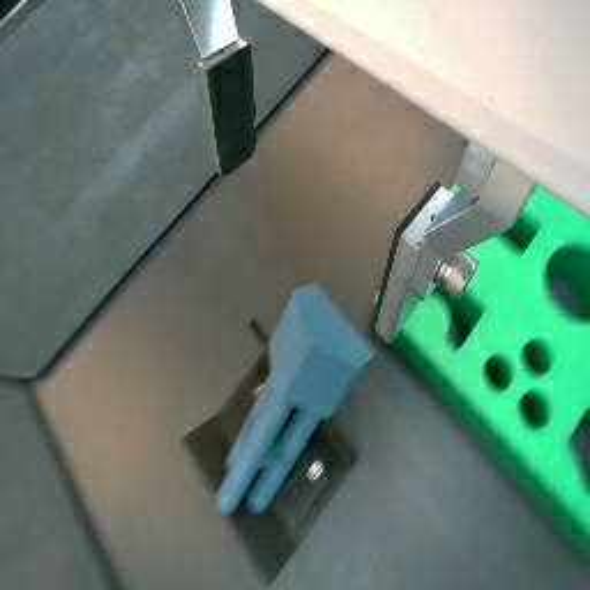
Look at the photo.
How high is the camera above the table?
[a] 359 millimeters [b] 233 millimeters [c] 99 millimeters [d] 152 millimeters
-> [a]
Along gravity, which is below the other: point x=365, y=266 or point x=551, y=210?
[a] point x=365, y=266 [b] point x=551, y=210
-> [a]
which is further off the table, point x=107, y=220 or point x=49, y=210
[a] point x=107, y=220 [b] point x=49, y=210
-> [b]
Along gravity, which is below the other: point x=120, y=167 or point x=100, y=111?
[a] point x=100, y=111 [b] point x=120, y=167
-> [b]
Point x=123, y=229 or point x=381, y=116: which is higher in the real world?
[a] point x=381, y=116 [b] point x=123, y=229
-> [b]
